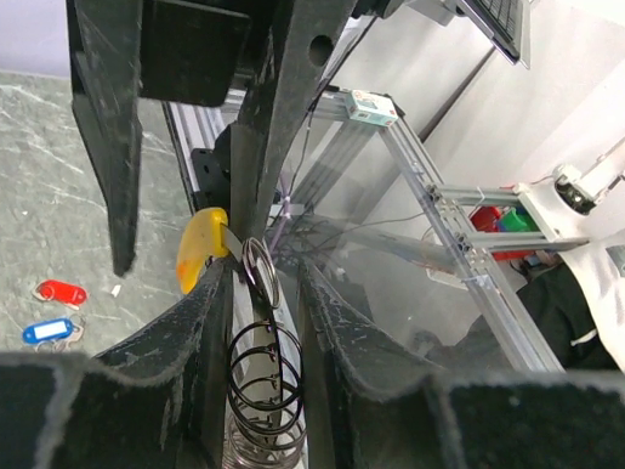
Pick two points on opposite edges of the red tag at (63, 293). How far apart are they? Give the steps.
Actual span ≈ 5.3 cm
Edges: (37, 287), (85, 299)
Span in the image = √((85 − 37)² + (299 − 287)²) = 49 px
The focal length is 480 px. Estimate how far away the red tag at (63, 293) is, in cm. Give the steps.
Depth = focal length × actual span ÷ span in the image = 480 × 5.3 ÷ 49 = 51.9 cm
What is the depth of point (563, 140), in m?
1.921
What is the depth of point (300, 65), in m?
0.148
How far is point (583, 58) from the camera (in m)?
1.511
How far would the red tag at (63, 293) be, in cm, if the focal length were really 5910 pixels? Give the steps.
Depth = focal length × actual span ÷ span in the image = 5910 × 5.3 ÷ 49 = 639.2 cm
